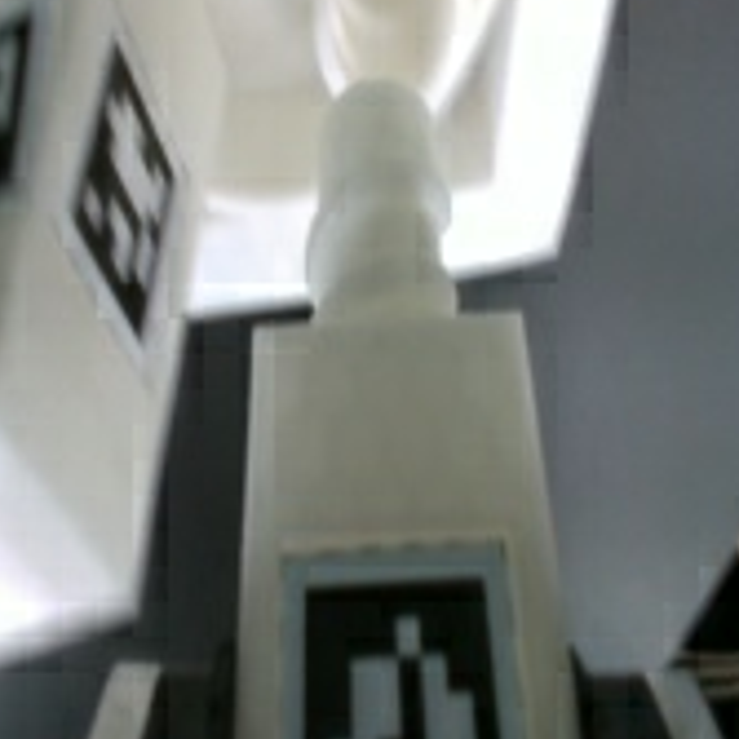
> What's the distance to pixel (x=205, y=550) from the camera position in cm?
around 31.6 centimetres
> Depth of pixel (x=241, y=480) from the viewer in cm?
around 28.9 centimetres
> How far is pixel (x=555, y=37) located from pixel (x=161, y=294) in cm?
around 8.8 centimetres
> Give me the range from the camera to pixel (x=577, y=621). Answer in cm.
around 40.7 centimetres
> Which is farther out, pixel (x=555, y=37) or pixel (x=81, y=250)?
pixel (x=555, y=37)
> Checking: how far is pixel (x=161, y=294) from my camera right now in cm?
around 12.3 centimetres
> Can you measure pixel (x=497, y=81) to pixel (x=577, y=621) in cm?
around 28.7 centimetres
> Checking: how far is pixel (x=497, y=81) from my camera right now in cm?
around 16.2 centimetres
